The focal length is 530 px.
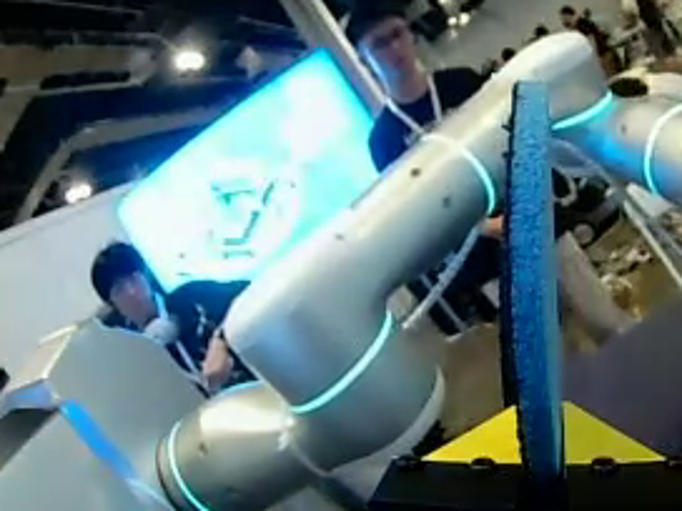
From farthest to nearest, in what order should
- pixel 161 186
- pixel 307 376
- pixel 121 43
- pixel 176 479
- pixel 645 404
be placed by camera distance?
pixel 121 43 > pixel 161 186 > pixel 645 404 > pixel 176 479 > pixel 307 376

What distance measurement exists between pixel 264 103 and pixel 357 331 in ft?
5.542

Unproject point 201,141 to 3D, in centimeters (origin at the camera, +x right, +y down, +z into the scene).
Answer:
(-55.6, -40.9, 195.7)

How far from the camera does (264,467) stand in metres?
0.445

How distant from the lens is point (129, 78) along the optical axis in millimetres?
5724

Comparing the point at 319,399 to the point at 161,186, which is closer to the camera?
the point at 319,399

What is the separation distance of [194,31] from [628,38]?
17.617 ft

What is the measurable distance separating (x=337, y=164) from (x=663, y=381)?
1483 mm

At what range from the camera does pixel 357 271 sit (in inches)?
16.99

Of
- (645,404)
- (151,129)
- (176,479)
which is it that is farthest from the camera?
(151,129)

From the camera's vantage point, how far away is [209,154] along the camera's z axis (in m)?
1.963

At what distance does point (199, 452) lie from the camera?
471 millimetres

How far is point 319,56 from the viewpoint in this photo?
196.3cm

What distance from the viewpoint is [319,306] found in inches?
16.34

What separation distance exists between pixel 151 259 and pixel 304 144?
2.427ft

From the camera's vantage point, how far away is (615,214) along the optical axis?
3312mm

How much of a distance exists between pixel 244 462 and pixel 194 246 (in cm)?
161.1

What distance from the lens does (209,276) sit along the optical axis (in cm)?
199.0

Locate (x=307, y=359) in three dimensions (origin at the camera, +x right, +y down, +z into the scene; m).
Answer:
(-0.030, 0.080, 0.414)

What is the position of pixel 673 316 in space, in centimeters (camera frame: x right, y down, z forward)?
(62.8, 13.2, 86.6)

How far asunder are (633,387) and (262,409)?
2.235 feet

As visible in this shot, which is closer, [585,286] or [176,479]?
[176,479]
